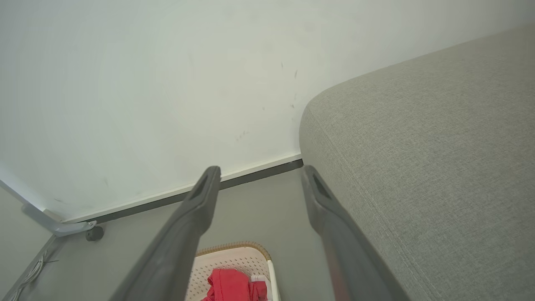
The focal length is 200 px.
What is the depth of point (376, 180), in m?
0.249
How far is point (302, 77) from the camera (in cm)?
57.6
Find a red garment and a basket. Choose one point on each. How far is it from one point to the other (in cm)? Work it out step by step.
Red garment: at (233, 289), depth ≈ 44.5 cm
Basket: at (244, 256), depth ≈ 46.9 cm
Gap across the image ≈ 6.7 cm
Depth gap = 46.9 − 44.5 = 2.4 cm
Straight-line distance = √(gap across the image² + depth gap²) = √(6.7² + 2.4²) = 7.1 cm
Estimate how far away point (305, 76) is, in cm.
57.5
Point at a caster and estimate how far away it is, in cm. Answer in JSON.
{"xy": [95, 233], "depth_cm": 78.4}
